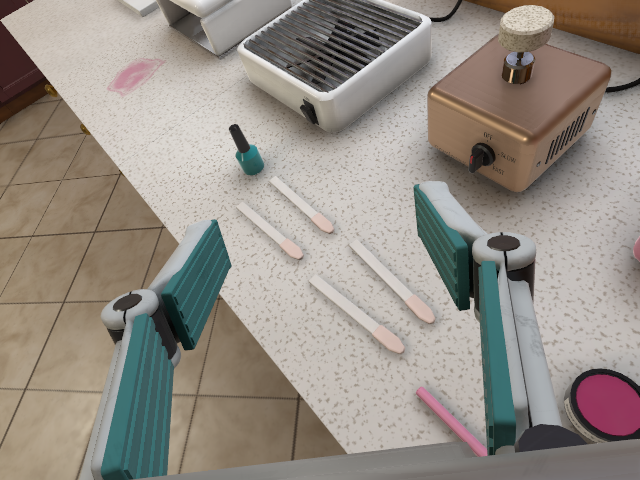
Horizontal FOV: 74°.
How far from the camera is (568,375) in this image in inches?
13.65

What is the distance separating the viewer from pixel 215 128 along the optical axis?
0.629 m

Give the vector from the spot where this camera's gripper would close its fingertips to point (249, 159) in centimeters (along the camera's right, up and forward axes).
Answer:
(-8.8, 10.2, 35.8)

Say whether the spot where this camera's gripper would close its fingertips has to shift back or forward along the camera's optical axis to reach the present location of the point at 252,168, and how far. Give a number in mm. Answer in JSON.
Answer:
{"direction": "forward", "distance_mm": 370}

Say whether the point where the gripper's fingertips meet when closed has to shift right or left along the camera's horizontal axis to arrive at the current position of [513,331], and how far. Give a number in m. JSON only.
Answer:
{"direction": "right", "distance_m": 0.042}

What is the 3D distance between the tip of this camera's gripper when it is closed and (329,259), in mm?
288

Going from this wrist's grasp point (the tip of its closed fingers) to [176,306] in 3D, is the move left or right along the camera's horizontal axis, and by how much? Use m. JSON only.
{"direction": "left", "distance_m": 0.045}

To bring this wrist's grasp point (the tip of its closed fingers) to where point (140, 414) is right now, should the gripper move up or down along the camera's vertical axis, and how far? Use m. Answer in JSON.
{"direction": "down", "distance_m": 0.038}

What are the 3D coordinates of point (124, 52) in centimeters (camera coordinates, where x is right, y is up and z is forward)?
(-38.1, 36.6, 82.2)

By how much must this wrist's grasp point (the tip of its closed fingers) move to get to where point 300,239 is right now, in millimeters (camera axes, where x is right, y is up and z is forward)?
(-21, 2, 310)

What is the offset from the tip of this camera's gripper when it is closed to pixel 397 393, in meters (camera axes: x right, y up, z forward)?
(0.069, -0.133, 0.196)

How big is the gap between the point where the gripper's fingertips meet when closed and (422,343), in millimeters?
253

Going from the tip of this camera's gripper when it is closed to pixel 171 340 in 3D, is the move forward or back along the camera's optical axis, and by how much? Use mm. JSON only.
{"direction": "back", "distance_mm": 35}

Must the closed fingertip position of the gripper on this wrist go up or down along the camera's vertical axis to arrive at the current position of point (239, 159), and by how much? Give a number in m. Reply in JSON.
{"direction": "up", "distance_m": 0.103}

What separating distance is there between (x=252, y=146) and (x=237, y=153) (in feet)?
0.069

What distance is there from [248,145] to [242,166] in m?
0.030

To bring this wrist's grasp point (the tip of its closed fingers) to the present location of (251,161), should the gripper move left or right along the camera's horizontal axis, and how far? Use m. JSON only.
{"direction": "left", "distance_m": 0.086}

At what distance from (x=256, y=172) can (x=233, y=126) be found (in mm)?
70

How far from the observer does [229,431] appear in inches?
50.15

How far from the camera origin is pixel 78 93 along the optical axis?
776 mm
